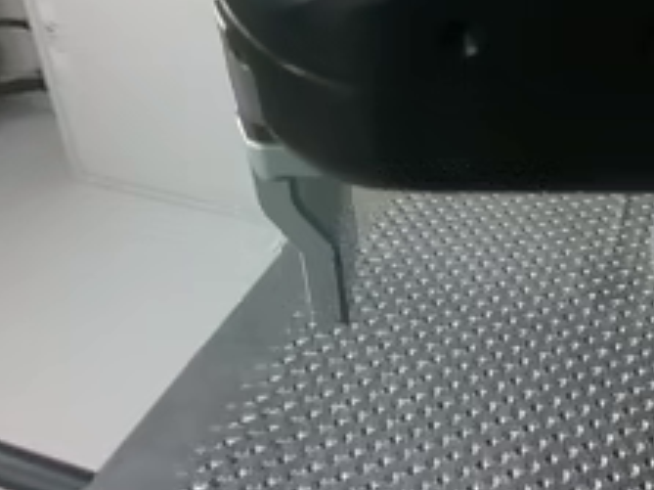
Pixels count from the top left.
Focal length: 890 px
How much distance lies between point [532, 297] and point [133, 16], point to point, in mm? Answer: 1299
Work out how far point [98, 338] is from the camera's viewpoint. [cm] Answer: 173.4
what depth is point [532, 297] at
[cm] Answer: 68.2
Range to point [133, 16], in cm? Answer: 177.1
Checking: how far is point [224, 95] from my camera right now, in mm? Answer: 1799
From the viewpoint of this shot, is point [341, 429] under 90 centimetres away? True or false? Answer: True.
